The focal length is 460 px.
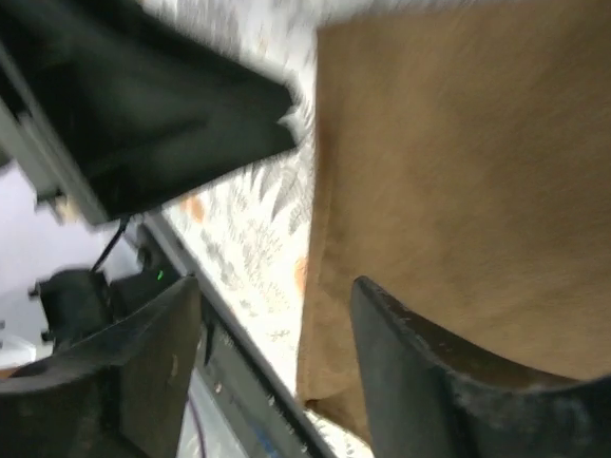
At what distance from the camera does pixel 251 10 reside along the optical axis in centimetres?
29.0

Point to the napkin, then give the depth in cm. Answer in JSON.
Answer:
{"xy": [512, 159], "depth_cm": 16.8}

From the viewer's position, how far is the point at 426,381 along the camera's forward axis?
0.076 metres

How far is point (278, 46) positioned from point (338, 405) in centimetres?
23.0

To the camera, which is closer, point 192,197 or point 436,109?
point 436,109

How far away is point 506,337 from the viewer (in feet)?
0.633

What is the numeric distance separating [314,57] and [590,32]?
0.478ft

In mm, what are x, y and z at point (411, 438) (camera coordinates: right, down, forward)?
(19, 39, 85)

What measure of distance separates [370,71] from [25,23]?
0.452ft

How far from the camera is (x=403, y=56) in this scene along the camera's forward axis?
19.3cm

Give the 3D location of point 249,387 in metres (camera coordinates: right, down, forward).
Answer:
(-0.054, 0.152, 0.435)

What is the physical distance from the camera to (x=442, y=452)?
0.069 metres

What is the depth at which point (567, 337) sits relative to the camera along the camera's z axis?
0.173 meters

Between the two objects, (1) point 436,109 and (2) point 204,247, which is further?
(2) point 204,247

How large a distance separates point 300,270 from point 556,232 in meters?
0.183

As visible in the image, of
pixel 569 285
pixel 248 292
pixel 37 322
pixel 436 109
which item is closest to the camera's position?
pixel 569 285

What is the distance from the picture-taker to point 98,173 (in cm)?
15.9

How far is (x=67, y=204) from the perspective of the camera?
0.166 m
